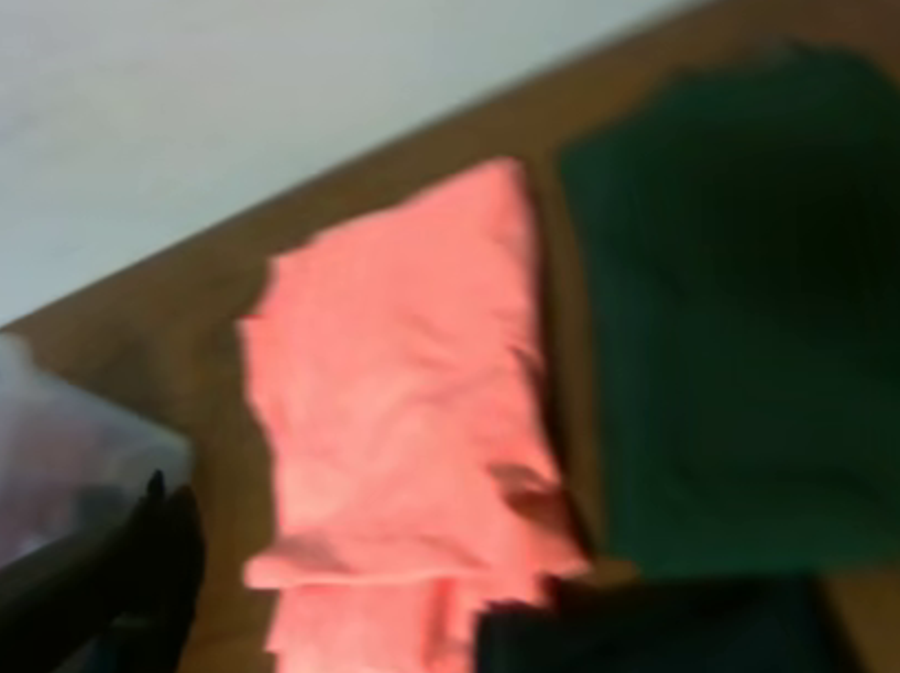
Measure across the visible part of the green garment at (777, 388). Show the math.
True size ≈ 23.1 cm
Opposite edges: (739, 68), (799, 571)
Size in pixels = √((799 − 739)² + (571 − 68)²) = 507 px
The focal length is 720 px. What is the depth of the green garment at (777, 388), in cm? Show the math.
Distance = focal length × true size / size in pixels = 720 × 23.1 / 507 = 32.8 cm
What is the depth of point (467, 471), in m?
0.344
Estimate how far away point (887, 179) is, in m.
0.334
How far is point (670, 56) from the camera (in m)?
0.448
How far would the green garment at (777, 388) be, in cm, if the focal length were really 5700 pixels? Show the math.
Distance = focal length × true size / size in pixels = 5700 × 23.1 / 507 = 259.7 cm
